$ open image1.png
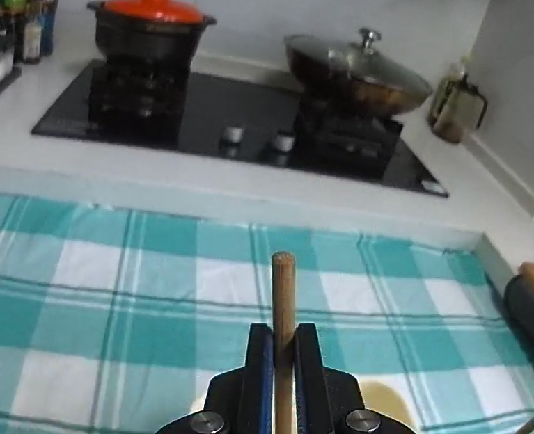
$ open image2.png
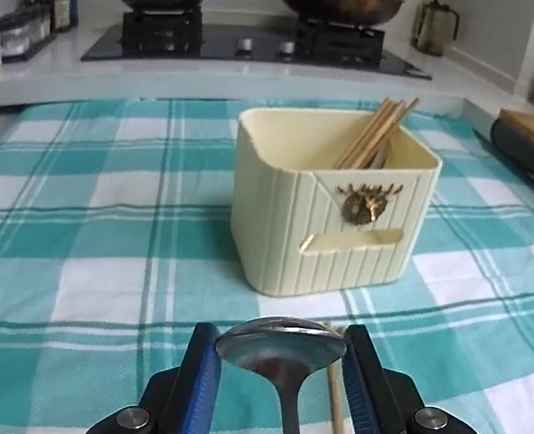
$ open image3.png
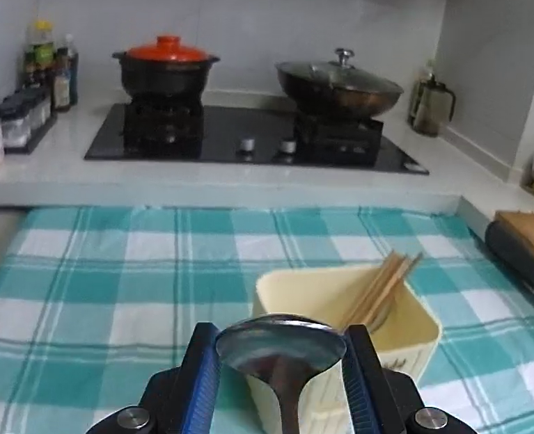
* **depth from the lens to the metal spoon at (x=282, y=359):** 0.107m
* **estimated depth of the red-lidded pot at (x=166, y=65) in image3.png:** 0.855m
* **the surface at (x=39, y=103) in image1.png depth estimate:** 0.686m
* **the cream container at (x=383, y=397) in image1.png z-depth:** 0.293m
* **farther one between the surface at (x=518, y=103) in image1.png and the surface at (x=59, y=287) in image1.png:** the surface at (x=518, y=103) in image1.png
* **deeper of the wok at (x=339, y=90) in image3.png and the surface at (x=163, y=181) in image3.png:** the wok at (x=339, y=90) in image3.png
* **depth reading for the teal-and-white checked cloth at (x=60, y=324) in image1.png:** 0.408m
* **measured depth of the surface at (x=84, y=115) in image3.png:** 1.027m
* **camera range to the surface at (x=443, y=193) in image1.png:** 0.771m
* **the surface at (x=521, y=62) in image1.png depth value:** 0.890m
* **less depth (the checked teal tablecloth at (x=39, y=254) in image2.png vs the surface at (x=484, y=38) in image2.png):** the checked teal tablecloth at (x=39, y=254) in image2.png
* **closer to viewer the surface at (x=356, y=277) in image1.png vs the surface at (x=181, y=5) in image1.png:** the surface at (x=356, y=277) in image1.png
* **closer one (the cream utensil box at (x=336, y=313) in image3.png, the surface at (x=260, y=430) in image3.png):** the surface at (x=260, y=430) in image3.png
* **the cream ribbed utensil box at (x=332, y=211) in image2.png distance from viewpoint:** 0.326m
